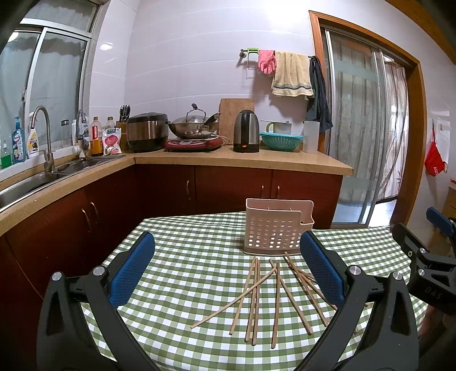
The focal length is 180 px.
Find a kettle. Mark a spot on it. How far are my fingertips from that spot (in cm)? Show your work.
Where the fingertips would meet: pixel (227, 230), depth ≈ 13.1 cm
Kettle: pixel (246, 138), depth ≈ 90.4 cm
Forward = object depth − fingertip depth = 90.4 − 13.1 = 77.3 cm
Right of the fingertips ≈ 9.7 cm
Down from the fingertips ≈ -27.5 cm
Distance = √(forward² + right² + down²) = √(77.3² + 9.7² + (-27.5)²) = 82.6 cm
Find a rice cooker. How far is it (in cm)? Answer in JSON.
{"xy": [146, 130], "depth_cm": 94.4}
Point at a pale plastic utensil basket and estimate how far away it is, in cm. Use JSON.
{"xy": [276, 224], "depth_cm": 42.1}
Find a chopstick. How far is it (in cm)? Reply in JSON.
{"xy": [252, 264], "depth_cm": 41.9}
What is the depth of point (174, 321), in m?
0.253
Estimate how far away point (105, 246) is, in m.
0.641
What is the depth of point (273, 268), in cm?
40.7
